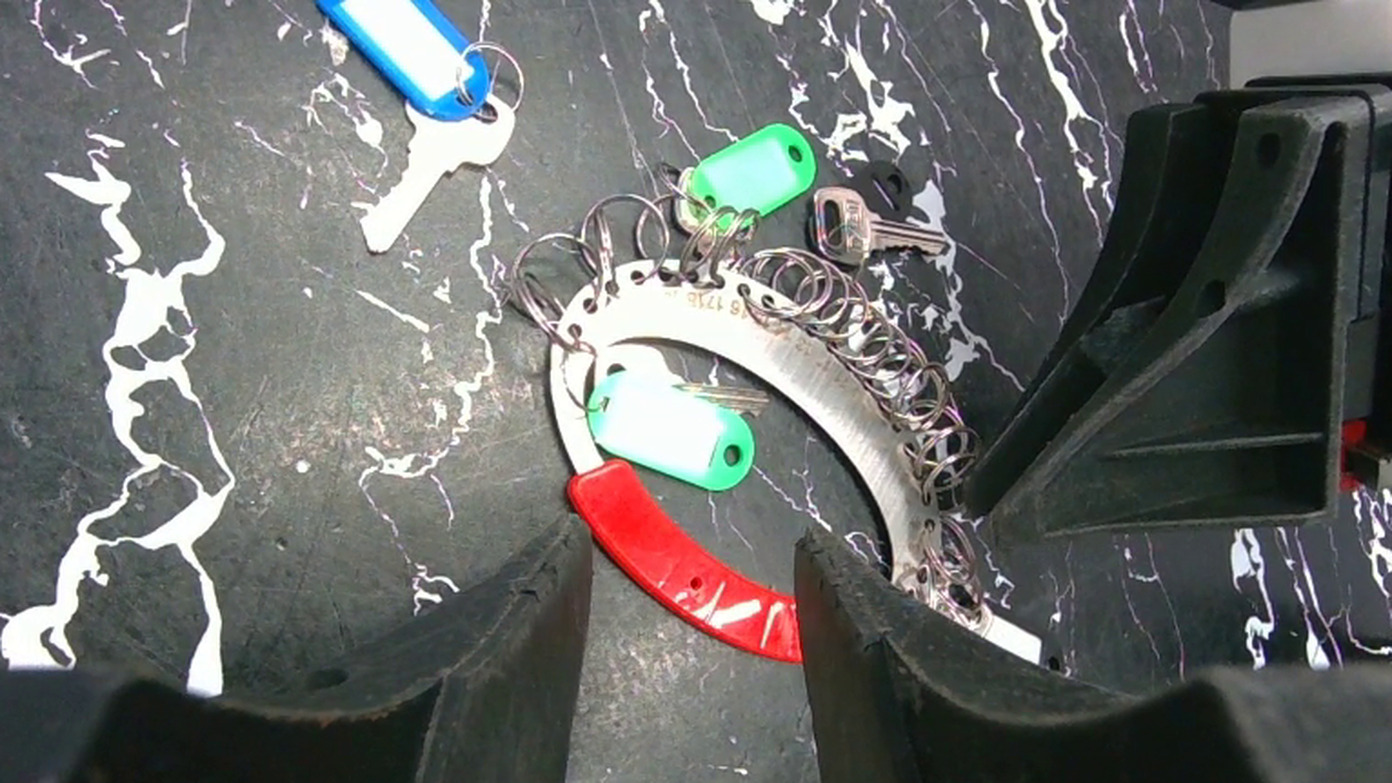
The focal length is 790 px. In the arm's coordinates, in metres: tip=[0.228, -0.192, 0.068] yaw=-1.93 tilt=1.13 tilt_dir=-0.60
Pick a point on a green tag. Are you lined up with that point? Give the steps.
Green tag: pixel (669, 431)
Spot straight below the gripper: (594, 551)
Gap right in the image ~ 0.018 m
Gap up in the image ~ 0.031 m
Image right, in the arm's axes = (cos(yaw), sin(yaw)) = (cos(-1.93), sin(-1.93)) = (-0.352, -0.936)
Image up, in the arm's axes = (-sin(yaw), cos(yaw)) = (0.936, -0.352)
Move = gap right * image right + gap up * image up = 0.018 * (-0.352, -0.936) + 0.031 * (0.936, -0.352) = (0.023, -0.028) m
Target = tip + move = (0.228, -0.192) + (0.023, -0.028) = (0.251, -0.220) m
Distance to move = sqrt(0.023**2 + (-0.028)**2) = 0.036 m
Lined up (within 0.02 m)? 0.036 >= 0.02, so no
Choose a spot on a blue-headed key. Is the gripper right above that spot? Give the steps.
Blue-headed key: pixel (397, 46)
Spot straight below the gripper: (594, 551)
Gap right in the image ~ -0.057 m
Gap up in the image ~ 0.118 m
Image right, in the arm's axes = (cos(yaw), sin(yaw)) = (cos(-1.93), sin(-1.93)) = (-0.352, -0.936)
Image up, in the arm's axes = (-sin(yaw), cos(yaw)) = (0.936, -0.352)
Move = gap right * image right + gap up * image up = -0.057 * (-0.352, -0.936) + 0.118 * (0.936, -0.352) = (0.131, 0.012) m
Target = tip + move = (0.228, -0.192) + (0.131, 0.012) = (0.359, -0.180) m
Distance to move = sqrt(0.131**2 + 0.012**2) = 0.132 m
Lined up (within 0.02 m)? 0.132 >= 0.02, so no
